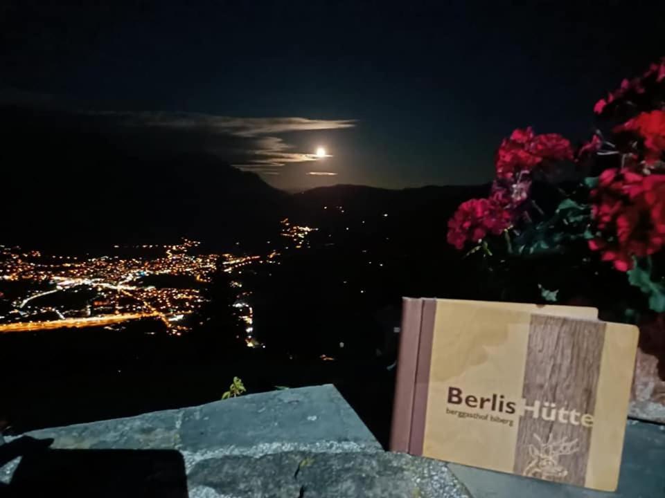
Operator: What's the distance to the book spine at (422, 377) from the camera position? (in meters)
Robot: About 0.743 m.
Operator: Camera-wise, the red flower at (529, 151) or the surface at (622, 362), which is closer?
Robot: The surface at (622, 362) sits closer.
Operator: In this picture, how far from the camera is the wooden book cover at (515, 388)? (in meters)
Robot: Its depth is about 0.720 m.
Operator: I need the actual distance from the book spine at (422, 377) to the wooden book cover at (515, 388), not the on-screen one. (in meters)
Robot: My estimate is 0.113 m.
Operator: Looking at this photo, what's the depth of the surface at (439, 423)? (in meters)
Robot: 0.750 m, roughly.
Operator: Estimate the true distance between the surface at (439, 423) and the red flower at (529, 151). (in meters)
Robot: ~0.449 m
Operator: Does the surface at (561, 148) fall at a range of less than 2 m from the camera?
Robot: Yes
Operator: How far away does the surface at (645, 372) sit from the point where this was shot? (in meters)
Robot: About 0.831 m.
